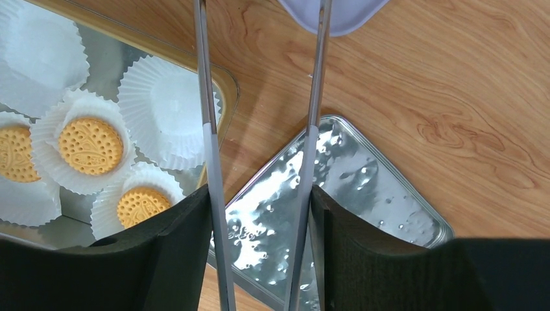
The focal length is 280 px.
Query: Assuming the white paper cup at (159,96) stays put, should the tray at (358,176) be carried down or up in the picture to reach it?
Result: up
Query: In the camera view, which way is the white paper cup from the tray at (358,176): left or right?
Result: left
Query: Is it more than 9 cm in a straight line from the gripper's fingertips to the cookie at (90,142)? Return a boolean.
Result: true
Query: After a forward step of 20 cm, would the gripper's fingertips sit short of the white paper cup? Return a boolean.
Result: false
